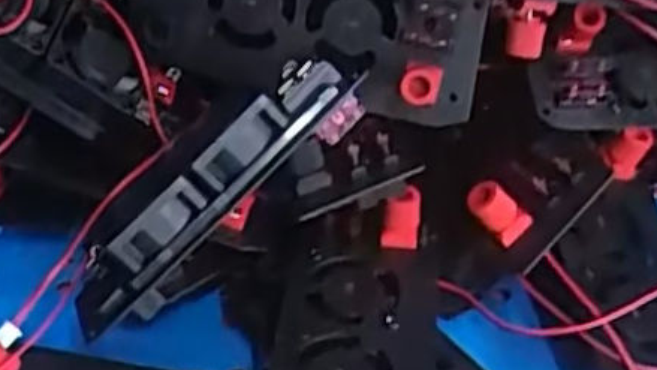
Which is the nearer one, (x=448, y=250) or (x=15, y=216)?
(x=448, y=250)

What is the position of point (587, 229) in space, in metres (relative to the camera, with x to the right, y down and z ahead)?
(0.104, 0.018, 0.413)

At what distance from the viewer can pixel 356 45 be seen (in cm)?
40.0

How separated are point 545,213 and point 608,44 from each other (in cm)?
9.2

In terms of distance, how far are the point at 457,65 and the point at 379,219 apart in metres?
0.066

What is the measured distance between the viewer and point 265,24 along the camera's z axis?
0.398 meters

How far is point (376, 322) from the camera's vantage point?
371mm

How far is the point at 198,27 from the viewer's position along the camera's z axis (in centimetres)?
40.3

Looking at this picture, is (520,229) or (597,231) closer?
(520,229)

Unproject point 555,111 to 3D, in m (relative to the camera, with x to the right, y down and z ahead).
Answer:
(0.093, -0.030, 0.420)

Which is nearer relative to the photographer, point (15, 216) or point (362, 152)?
point (362, 152)

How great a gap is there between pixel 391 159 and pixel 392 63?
4.7cm

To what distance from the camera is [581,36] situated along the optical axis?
1.369ft

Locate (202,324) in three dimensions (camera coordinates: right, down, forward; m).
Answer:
(-0.057, 0.063, 0.450)

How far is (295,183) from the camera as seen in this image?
365mm

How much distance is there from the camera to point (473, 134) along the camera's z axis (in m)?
0.429

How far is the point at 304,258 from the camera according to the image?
0.392 meters

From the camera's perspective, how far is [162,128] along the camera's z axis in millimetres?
398

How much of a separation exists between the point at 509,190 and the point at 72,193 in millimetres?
180

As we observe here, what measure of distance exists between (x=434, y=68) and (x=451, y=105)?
0.017m

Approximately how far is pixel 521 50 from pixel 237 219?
5.11 inches
